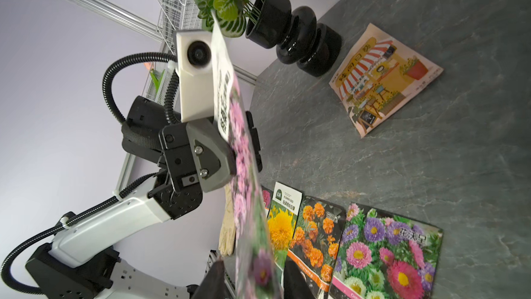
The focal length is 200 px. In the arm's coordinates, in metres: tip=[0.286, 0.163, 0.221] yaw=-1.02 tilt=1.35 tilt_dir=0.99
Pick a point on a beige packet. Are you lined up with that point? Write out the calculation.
Beige packet: pixel (385, 79)
Spot straight below the gripper: (466, 294)
Error right in the picture ~ 0.031 m, ignoring height (the point only appears left of the landing spot because of the viewpoint)
Error up in the picture ~ 0.251 m
Picture right, in the arm's axes = (cos(yaw), sin(yaw)) = (cos(-1.02), sin(-1.02)) = (0.523, -0.852)
Picture up, in the arm's axes = (-sin(yaw), cos(yaw)) = (0.852, 0.523)
Move = error right * picture right + error up * picture up = 0.031 * (0.523, -0.852) + 0.251 * (0.852, 0.523) = (0.230, 0.105) m
Goal = tip + move = (0.286, 0.163) + (0.230, 0.105) = (0.516, 0.268) m
Distance to move = sqrt(0.230**2 + 0.105**2) = 0.253 m
Lined up (within 0.02 m)? 0.253 >= 0.02, so no
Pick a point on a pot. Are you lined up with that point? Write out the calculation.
Pot: pixel (274, 13)
Spot straight below the gripper: (466, 294)
Error right in the picture ~ -0.018 m
Error up in the picture ~ 0.388 m
Picture right, in the arm's axes = (cos(yaw), sin(yaw)) = (cos(-1.02), sin(-1.02)) = (0.523, -0.852)
Picture up, in the arm's axes = (-sin(yaw), cos(yaw)) = (0.852, 0.523)
Move = error right * picture right + error up * picture up = -0.018 * (0.523, -0.852) + 0.388 * (0.852, 0.523) = (0.321, 0.218) m
Goal = tip + move = (0.286, 0.163) + (0.321, 0.218) = (0.607, 0.381) m
Distance to move = sqrt(0.321**2 + 0.218**2) = 0.388 m
Lined up (within 0.02 m)? 0.388 >= 0.02, so no
